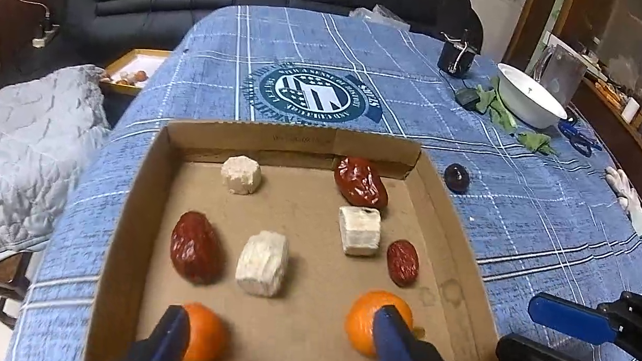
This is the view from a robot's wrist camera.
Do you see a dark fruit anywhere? Yes.
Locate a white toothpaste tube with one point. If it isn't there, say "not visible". not visible
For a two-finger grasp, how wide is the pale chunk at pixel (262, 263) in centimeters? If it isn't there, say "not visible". 2.6 centimetres, roughly.
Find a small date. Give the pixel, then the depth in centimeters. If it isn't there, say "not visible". (403, 263), 18.4 centimetres
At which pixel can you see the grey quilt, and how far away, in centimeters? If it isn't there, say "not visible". (25, 169), 43.1 centimetres
